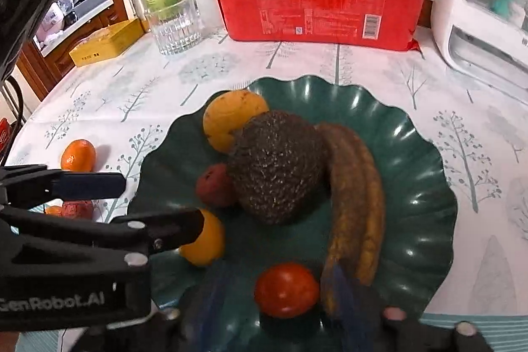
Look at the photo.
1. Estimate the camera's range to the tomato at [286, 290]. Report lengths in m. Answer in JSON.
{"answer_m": 0.133}
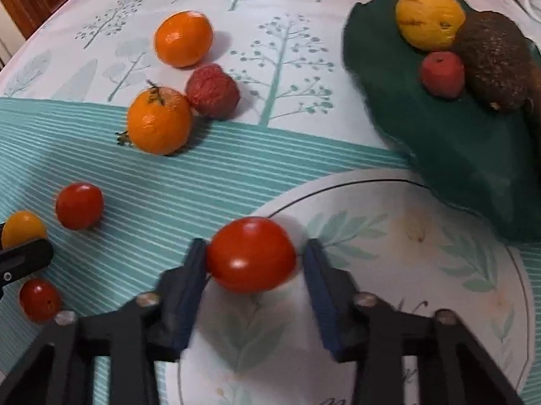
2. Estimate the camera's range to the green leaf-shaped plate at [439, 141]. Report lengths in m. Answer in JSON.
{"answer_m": 0.136}
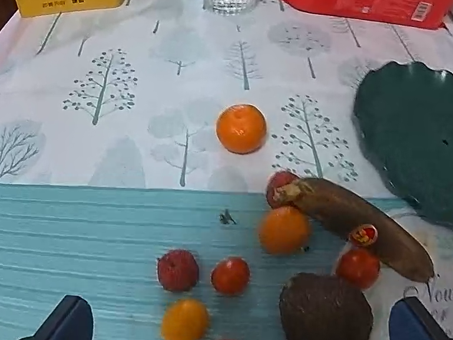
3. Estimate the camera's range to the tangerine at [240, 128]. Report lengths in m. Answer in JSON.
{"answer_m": 0.319}
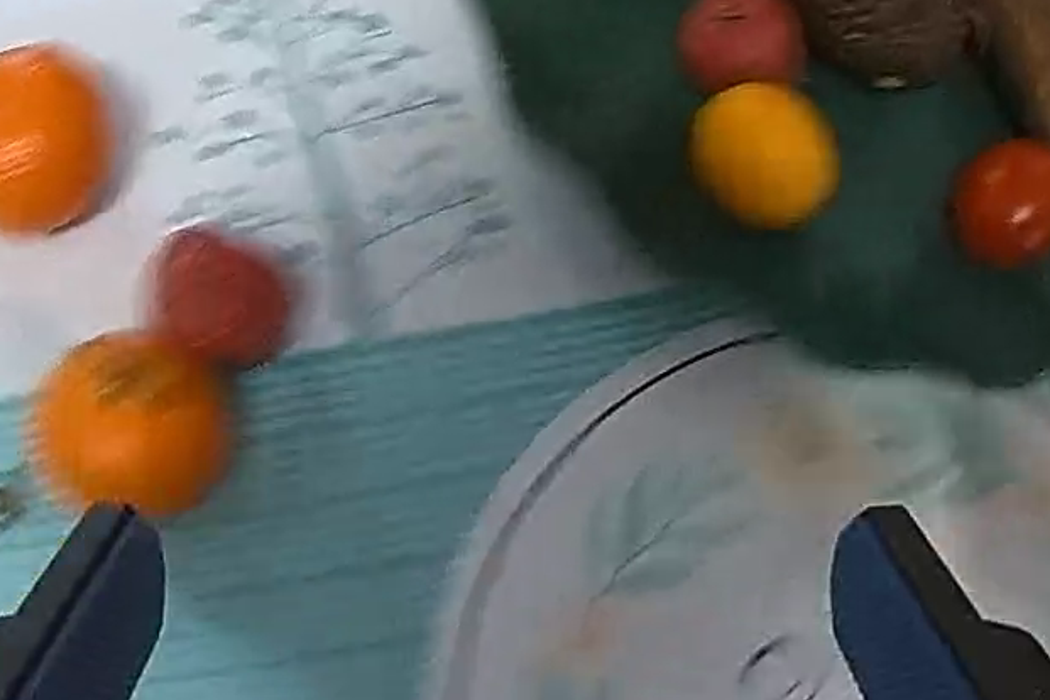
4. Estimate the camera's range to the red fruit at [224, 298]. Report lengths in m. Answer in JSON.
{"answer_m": 0.211}
